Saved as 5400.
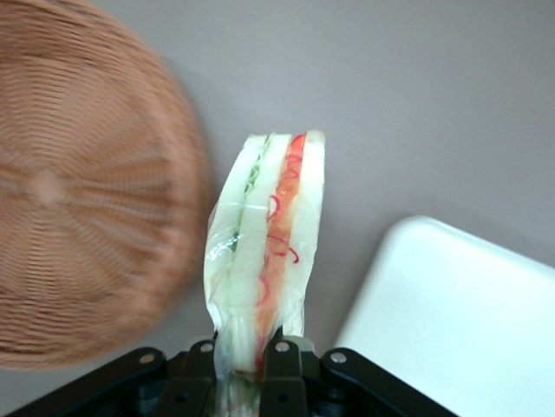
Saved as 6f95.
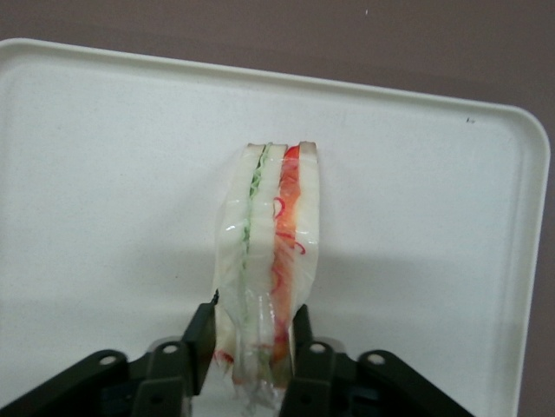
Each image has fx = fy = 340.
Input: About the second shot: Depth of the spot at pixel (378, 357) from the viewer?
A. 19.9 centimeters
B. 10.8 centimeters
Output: B
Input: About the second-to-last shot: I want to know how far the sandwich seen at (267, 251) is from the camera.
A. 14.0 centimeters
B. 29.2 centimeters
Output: A
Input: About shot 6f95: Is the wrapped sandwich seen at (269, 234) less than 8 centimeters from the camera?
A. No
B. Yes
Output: A
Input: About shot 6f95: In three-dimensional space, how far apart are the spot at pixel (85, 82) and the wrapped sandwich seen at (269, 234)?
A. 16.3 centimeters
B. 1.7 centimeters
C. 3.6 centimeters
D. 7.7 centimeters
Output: A
